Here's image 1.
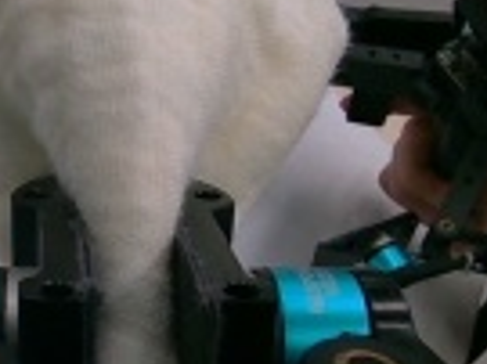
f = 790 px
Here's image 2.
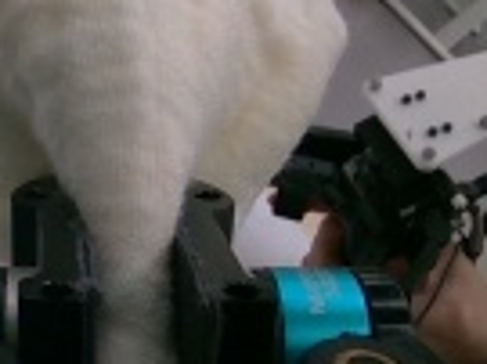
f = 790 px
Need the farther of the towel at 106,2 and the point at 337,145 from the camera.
the point at 337,145
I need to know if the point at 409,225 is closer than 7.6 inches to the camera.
no
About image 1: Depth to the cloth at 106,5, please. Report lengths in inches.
3.8 inches
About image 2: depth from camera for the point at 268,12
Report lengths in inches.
4.4 inches
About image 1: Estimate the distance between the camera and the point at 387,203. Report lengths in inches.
18.9 inches
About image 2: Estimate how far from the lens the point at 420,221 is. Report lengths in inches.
15.8 inches
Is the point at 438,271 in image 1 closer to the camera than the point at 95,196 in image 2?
no
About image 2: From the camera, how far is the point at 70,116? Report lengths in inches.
3.7 inches
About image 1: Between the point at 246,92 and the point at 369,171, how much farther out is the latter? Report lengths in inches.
14.9 inches
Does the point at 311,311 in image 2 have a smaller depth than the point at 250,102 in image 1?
yes
